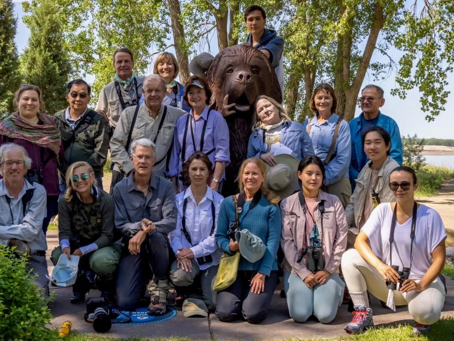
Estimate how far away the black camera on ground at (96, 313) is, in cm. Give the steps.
Edge pixels: (98, 297), (98, 332)
Real span ≈ 28.3 cm
Apparent span = 332 - 297 = 35 px
Focal length ≈ 530 px
Depth = focal length × real span / apparent span = 530 × 28.3 / 35 = 428.5 cm
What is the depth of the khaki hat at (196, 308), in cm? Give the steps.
Edge pixels: (181, 308), (207, 309)
Real span ≈ 22.5 cm
Apparent span = √((207 - 181)² + (309 - 308)²) = 26 px
Depth = focal length × real span / apparent span = 530 × 22.5 / 26 = 458.7 cm
